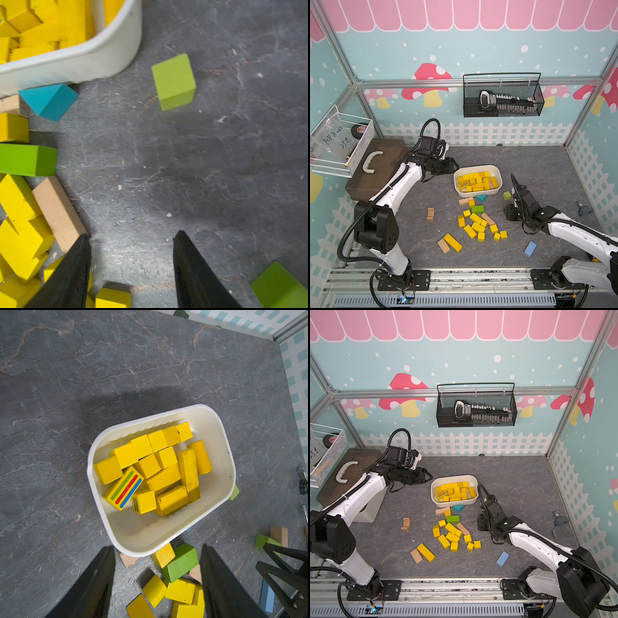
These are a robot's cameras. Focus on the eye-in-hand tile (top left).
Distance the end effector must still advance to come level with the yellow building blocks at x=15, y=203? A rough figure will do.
~3 in
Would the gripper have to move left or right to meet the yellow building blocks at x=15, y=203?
Left
